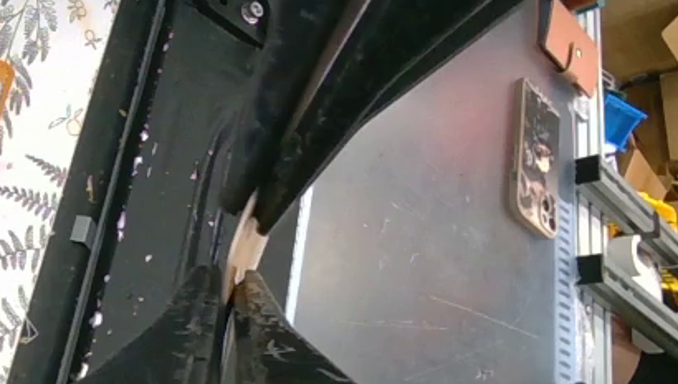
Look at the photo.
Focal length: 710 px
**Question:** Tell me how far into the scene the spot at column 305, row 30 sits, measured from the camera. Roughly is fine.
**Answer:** It's about 111 mm away.

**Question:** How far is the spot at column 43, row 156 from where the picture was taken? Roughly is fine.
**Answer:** 319 mm from the camera.

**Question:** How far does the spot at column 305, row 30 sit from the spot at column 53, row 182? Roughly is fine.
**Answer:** About 247 mm apart.

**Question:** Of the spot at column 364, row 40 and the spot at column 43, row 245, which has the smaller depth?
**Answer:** I'd say the spot at column 364, row 40.

